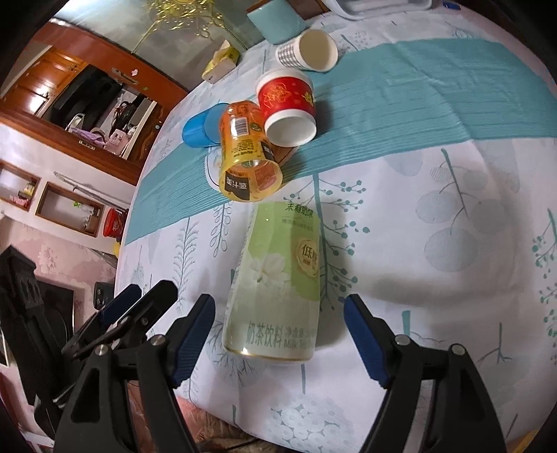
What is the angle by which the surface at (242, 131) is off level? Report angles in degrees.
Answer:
About 33°
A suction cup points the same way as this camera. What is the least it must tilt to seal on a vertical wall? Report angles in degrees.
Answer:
About 51°
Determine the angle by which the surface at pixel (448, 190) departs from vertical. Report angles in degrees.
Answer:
About 90°
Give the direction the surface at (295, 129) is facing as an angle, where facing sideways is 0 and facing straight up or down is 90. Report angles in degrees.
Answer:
About 4°
